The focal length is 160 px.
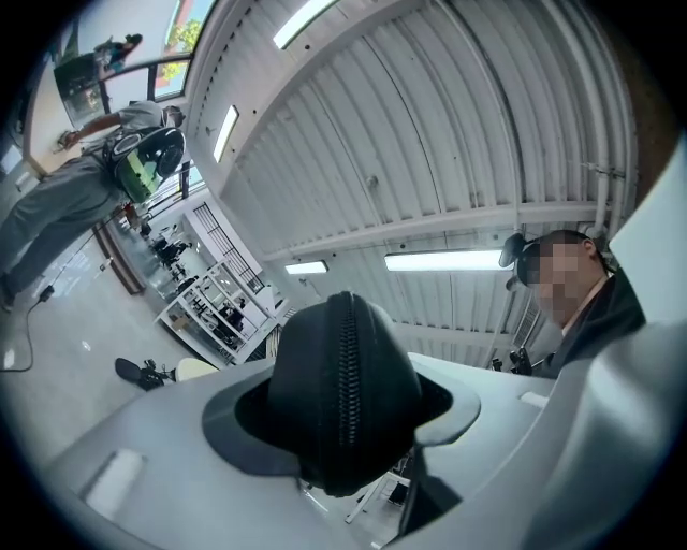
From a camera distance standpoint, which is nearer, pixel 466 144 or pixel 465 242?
pixel 466 144

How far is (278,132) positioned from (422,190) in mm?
1978

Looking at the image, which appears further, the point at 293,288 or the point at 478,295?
the point at 293,288

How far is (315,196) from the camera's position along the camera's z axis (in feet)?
6.998

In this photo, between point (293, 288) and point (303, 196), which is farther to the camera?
point (293, 288)

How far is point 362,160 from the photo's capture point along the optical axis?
150.2 centimetres

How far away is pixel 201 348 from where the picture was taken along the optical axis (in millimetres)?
2804

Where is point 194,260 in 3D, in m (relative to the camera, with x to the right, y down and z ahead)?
(-8.087, -0.793, 7.162)

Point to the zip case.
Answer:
(344, 397)

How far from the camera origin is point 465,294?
6.058 ft

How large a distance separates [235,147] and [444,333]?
16.124ft

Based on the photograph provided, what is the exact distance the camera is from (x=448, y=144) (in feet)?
3.307

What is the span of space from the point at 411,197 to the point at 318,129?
1.287m

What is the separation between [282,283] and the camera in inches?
187.85

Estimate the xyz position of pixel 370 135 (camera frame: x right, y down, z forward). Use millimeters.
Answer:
(284, -1352, 1285)

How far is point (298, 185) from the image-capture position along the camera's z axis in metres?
2.141

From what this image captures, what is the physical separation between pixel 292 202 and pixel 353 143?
139.5 centimetres

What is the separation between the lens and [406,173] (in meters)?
1.373
